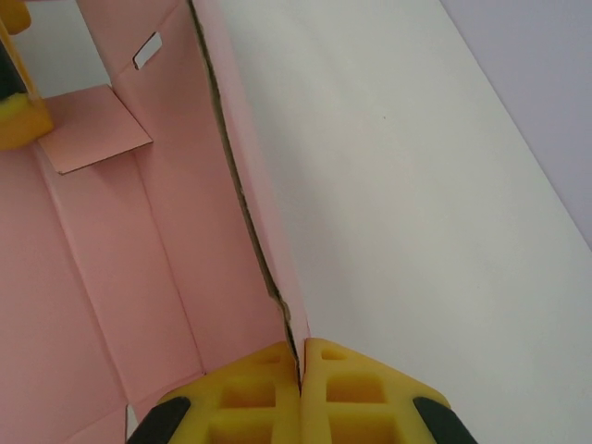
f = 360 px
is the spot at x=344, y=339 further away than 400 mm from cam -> No.
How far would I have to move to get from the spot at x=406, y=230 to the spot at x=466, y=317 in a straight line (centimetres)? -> 9.1 cm.
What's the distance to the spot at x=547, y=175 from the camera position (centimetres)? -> 44.6 cm.
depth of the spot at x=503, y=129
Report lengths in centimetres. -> 43.2 cm.
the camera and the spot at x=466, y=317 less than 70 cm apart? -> Yes.
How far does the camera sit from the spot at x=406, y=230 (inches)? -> 11.9 in.
